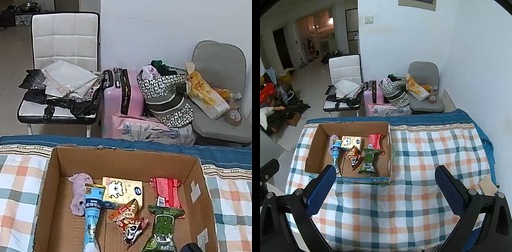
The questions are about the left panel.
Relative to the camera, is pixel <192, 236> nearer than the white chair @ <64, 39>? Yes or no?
yes

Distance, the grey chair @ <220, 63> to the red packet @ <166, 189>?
1129 mm

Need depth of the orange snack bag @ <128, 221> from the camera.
462 mm

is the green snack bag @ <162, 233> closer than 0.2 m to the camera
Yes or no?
no

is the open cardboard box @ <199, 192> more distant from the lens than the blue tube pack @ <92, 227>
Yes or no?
yes

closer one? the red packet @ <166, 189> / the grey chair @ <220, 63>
the red packet

